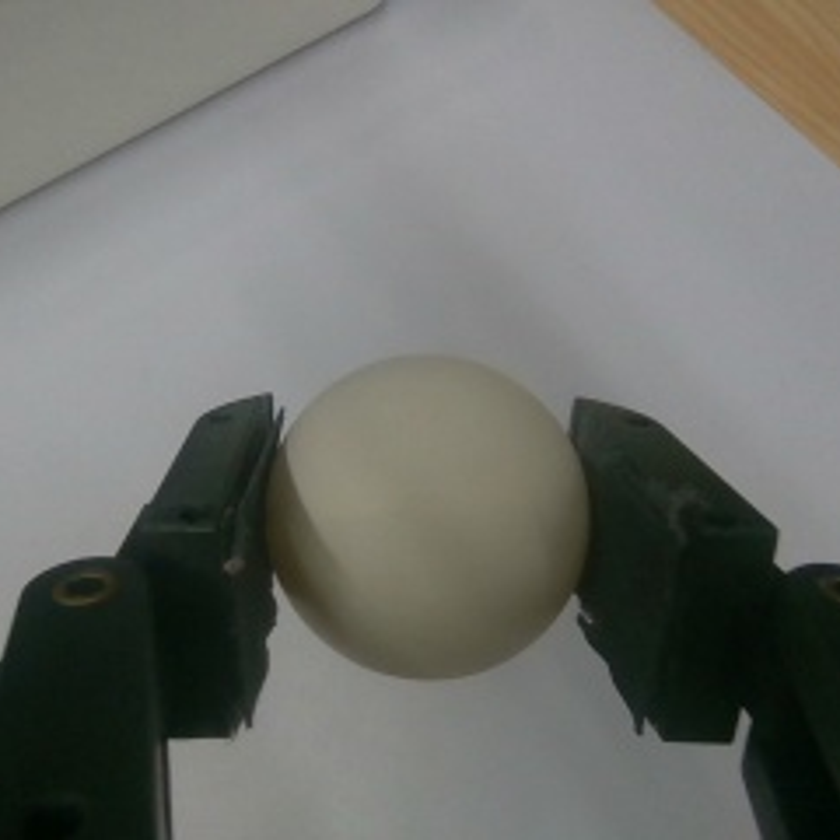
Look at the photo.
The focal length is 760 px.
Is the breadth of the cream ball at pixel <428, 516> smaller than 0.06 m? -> yes
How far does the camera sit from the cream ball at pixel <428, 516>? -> roughly 8.5 cm
